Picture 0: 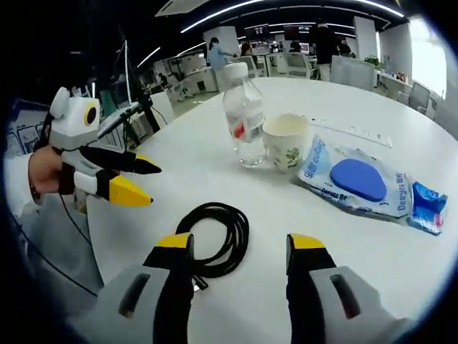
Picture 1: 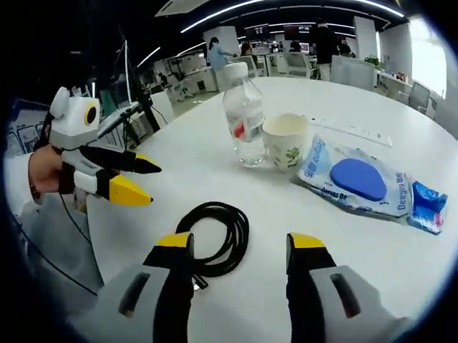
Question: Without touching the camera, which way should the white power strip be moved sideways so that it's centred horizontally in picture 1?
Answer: left

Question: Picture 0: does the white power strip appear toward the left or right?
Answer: right

